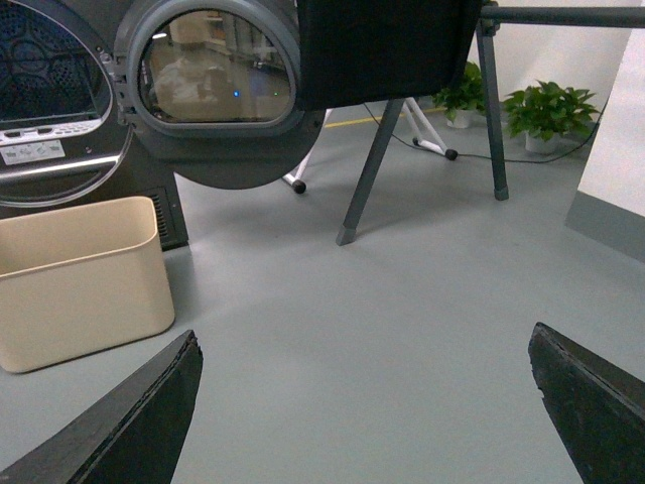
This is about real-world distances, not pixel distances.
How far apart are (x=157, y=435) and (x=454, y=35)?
3.734 ft

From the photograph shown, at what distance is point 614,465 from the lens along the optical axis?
0.075 meters

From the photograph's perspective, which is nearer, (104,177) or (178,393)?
(178,393)

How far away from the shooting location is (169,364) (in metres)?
0.085

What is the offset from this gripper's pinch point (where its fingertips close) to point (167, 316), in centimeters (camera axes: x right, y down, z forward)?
(-35.2, 13.1, 78.8)

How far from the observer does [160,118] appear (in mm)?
909

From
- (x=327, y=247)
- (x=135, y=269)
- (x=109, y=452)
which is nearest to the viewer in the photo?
(x=109, y=452)

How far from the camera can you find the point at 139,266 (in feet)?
2.614

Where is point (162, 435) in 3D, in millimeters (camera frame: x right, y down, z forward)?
(-33, 38, 81)

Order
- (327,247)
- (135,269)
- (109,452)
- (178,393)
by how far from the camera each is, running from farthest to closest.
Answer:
1. (327,247)
2. (135,269)
3. (178,393)
4. (109,452)

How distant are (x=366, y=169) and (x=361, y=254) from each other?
24.4cm

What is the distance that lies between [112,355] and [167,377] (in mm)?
883

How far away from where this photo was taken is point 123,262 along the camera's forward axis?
0.779 m

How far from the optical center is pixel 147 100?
2.921ft

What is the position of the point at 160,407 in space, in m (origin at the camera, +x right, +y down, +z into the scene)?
(-0.032, 0.032, 0.079)

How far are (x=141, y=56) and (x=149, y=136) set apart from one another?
0.172 metres

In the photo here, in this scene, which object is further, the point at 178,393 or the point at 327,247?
the point at 327,247

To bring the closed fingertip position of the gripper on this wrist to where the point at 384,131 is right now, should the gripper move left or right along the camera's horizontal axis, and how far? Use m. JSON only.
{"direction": "right", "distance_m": 0.161}

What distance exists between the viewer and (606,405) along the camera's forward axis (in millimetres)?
75

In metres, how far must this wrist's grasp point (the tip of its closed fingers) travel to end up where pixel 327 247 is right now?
1.096

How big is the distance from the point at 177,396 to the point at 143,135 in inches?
38.47

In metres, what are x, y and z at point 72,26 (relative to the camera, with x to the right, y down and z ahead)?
(-0.517, -0.454, 0.820)

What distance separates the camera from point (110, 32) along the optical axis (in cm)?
83.2

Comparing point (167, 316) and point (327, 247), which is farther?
point (327, 247)

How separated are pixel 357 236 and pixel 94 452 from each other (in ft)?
3.912

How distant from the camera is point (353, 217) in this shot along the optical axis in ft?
3.974

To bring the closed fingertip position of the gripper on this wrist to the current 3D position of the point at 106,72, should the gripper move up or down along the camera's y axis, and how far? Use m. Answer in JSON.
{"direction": "up", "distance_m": 0.402}
